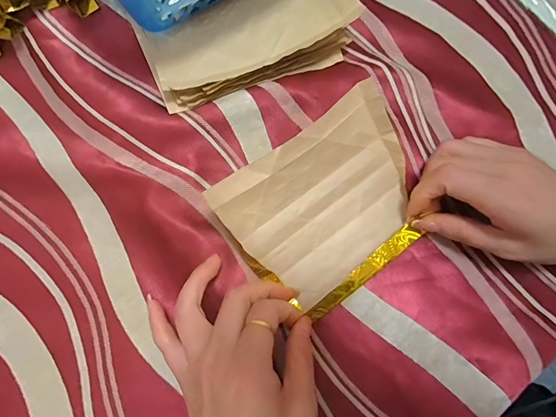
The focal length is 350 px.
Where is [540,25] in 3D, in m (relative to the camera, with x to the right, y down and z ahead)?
(0.222, -0.155, 0.309)

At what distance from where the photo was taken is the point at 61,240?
0.831 feet

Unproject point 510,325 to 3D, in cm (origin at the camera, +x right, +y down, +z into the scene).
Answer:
(16.3, 8.3, 25.5)

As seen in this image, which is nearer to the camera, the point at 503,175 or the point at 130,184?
the point at 503,175

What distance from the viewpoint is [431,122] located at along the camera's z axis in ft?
0.936

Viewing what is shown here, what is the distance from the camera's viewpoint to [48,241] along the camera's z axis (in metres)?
0.252

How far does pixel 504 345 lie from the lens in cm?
25.4

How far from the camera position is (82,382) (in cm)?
23.5

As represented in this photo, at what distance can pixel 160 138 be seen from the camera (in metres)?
0.265

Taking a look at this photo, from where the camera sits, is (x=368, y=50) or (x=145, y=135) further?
(x=368, y=50)

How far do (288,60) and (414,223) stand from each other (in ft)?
0.504

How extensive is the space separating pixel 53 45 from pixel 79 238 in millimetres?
157

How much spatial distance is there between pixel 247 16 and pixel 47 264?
24.5 centimetres

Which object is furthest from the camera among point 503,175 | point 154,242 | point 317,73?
point 317,73

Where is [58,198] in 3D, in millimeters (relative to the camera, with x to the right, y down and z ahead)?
(-165, -8, 256)

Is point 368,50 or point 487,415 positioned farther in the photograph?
point 368,50

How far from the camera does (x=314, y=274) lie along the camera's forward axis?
0.843 ft

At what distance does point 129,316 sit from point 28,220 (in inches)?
4.19

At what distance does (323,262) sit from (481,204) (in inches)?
4.22

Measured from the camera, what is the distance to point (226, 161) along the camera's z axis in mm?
266

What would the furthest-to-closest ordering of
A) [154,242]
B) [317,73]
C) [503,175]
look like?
[317,73]
[154,242]
[503,175]

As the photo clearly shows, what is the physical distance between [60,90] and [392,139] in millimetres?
256

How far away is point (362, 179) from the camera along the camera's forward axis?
261 mm
